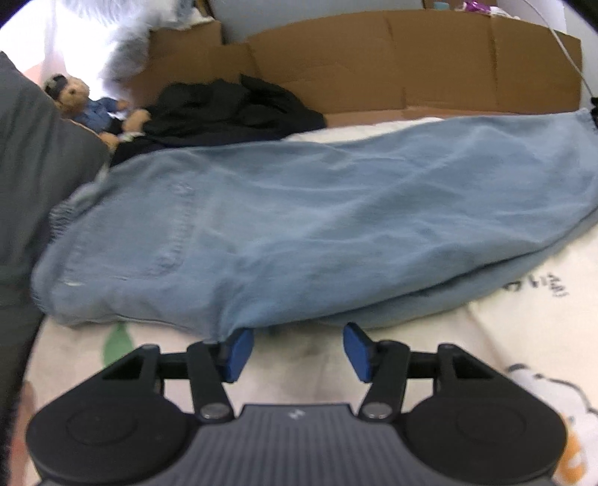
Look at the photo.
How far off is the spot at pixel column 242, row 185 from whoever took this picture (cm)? approximately 31.0 cm
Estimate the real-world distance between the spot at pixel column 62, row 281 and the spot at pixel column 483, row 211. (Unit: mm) approximately 443 mm
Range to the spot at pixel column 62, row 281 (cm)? approximately 22.8 cm
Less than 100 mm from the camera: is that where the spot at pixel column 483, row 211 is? no
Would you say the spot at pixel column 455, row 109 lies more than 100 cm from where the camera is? no
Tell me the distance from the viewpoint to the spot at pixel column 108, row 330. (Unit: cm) approximately 24.0 cm
